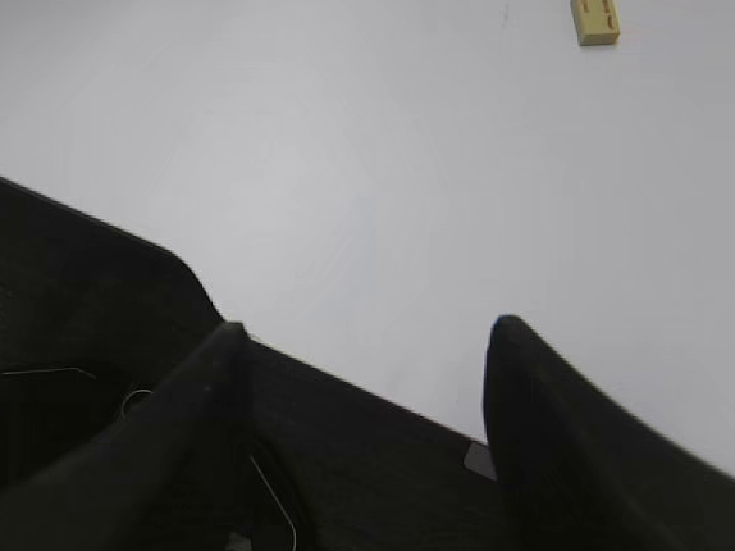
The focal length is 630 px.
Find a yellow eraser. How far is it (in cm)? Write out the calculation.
Location: (594, 8)
Opposite edges: (575, 20), (615, 12)
Span in the image = √((615 − 575)² + (20 − 12)²) = 41 px
Real span ≈ 2.3 cm
Distance from the camera = focal length × real span / span in the image = 630 × 2.3 / 41 = 35.3 cm
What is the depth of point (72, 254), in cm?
105.4
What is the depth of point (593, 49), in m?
0.37
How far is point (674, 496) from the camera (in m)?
0.07
